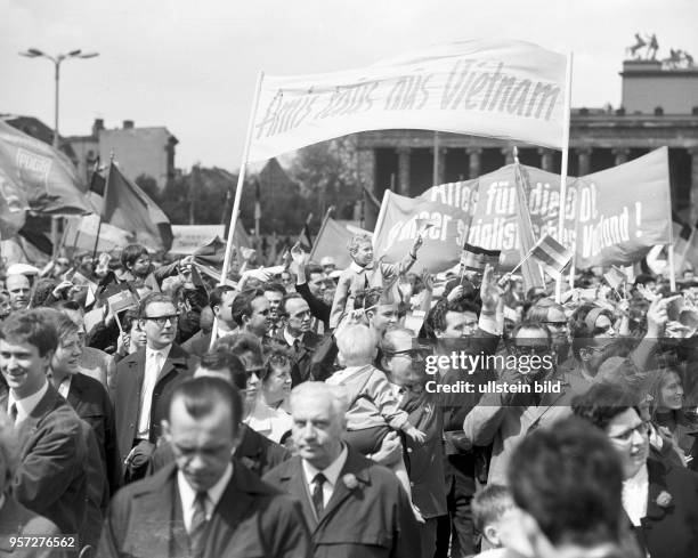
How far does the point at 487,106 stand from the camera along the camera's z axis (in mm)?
11273

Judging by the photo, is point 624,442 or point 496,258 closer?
point 624,442

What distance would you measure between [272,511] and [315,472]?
94 cm

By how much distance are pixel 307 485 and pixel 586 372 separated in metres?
2.59

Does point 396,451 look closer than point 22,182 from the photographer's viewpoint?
Yes

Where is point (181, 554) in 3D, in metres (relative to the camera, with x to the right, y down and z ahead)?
(-0.45, 0.73, 3.68)

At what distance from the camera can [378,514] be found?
4648 millimetres

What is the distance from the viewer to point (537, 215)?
608 inches

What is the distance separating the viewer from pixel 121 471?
6035 millimetres

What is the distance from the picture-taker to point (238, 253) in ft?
57.4

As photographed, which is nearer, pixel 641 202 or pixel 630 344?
pixel 630 344

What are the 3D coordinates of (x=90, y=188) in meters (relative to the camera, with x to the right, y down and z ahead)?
(-3.55, -1.24, 18.92)

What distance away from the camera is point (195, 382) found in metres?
3.69

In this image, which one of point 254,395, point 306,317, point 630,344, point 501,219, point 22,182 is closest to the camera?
point 254,395

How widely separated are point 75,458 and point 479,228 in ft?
31.8

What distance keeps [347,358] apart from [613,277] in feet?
33.7

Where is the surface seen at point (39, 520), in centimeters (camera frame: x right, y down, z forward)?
(-103, 80, 458)

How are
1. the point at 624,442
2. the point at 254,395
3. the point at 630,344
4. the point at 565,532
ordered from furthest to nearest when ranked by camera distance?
the point at 630,344, the point at 254,395, the point at 624,442, the point at 565,532

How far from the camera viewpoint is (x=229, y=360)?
4902 mm

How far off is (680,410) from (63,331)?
279cm

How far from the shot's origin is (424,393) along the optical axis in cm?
673

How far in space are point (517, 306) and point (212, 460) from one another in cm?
752

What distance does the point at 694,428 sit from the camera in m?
6.48
